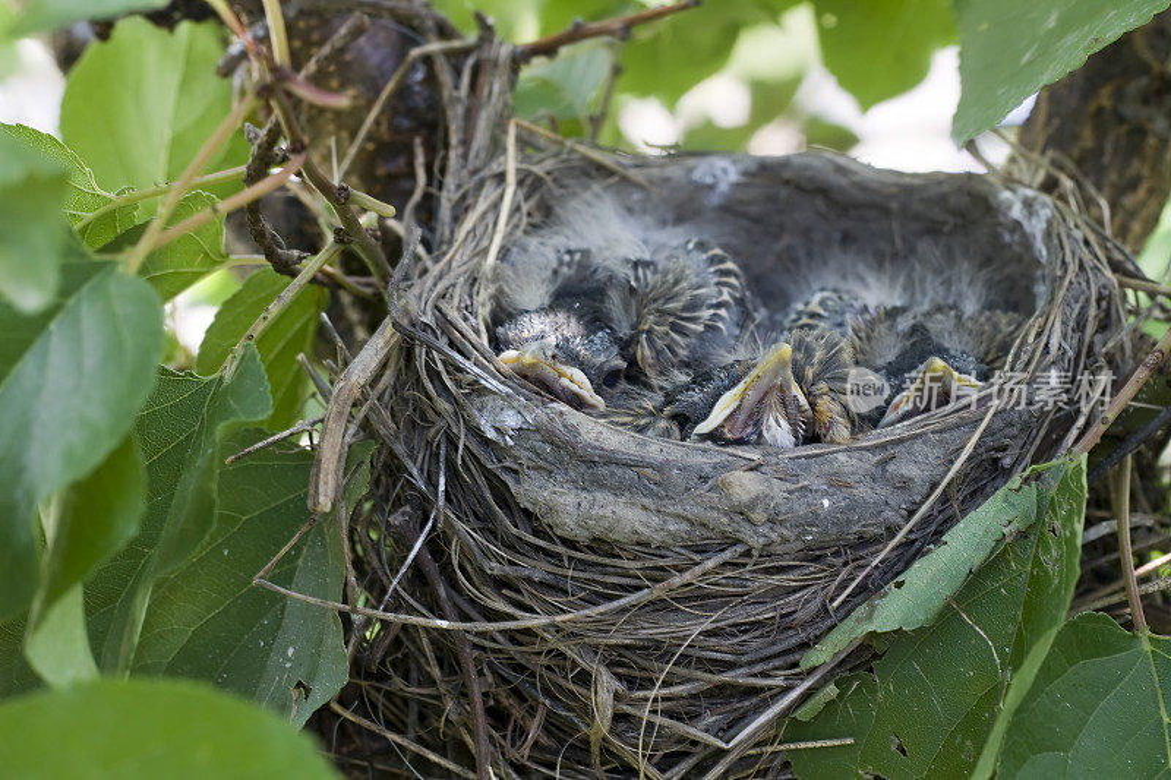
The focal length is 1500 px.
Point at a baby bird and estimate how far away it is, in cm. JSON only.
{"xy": [614, 308], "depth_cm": 32.9}
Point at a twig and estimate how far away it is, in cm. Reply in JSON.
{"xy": [526, 621], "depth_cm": 24.0}
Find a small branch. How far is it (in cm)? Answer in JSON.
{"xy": [921, 508], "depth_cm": 25.5}
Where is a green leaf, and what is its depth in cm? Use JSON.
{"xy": [171, 496], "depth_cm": 22.9}
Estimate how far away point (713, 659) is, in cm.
24.9
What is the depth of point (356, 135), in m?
0.316
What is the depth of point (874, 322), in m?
0.345
